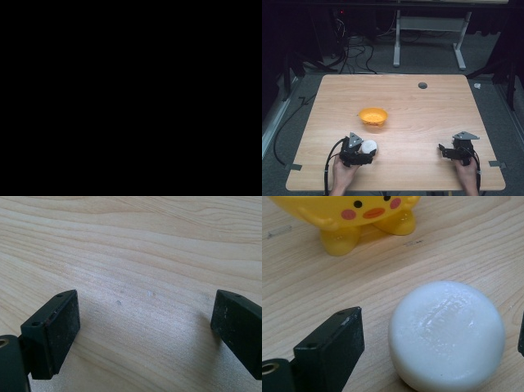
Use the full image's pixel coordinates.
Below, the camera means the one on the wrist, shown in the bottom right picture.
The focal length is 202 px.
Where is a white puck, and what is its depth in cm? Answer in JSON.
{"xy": [447, 336], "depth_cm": 10.4}
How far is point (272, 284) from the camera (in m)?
0.157
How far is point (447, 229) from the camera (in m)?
0.199
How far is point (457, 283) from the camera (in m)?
0.122
